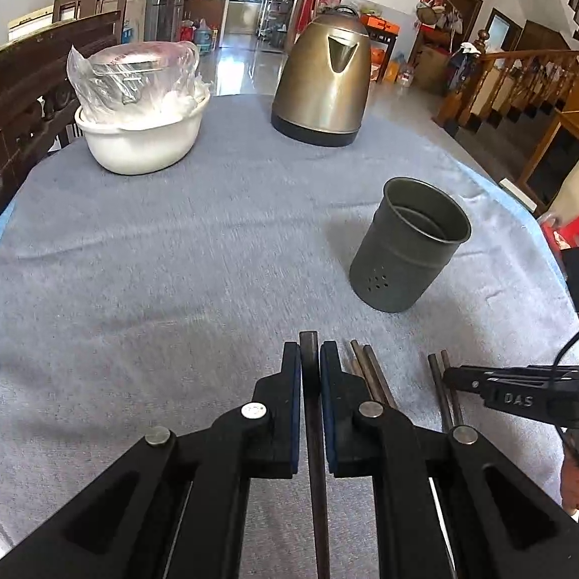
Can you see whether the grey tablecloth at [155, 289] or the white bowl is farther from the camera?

the white bowl

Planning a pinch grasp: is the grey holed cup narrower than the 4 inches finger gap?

yep

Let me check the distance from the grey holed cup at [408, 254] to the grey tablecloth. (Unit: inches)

8.1 inches

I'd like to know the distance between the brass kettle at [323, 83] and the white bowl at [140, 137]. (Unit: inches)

10.4 inches

